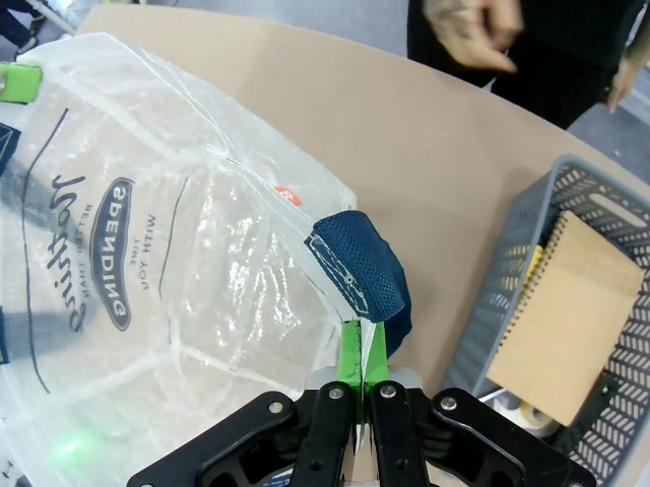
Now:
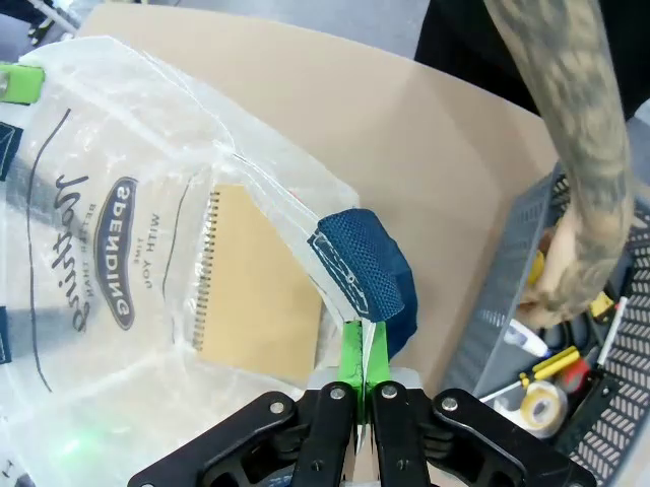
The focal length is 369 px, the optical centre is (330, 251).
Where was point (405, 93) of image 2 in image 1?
[404, 93]
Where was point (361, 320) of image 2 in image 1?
[359, 319]
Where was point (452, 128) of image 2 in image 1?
[450, 127]
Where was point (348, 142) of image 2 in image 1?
[347, 142]
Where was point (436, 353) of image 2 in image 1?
[435, 352]
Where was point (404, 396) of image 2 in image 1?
[403, 395]
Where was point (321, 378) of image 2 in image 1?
[319, 378]
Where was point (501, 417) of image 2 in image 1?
[500, 416]
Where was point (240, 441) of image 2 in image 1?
on the gripper
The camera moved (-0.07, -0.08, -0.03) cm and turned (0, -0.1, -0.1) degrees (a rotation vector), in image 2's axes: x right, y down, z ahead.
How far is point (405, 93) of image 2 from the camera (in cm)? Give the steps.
Same point in image 1: (404, 93)
Lens distortion: too large to triangulate
Depth by eye ~ 37.3 cm
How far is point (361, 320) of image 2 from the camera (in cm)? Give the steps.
Same point in image 1: (359, 319)
Lens distortion: small
With the camera's turn undone = (359, 319) rotated by (0, 0.1, 0.1) degrees = (360, 319)
Disparity in x = 360 - 361 = -1 px, too small to triangulate
Depth by eye ~ 13.6 cm
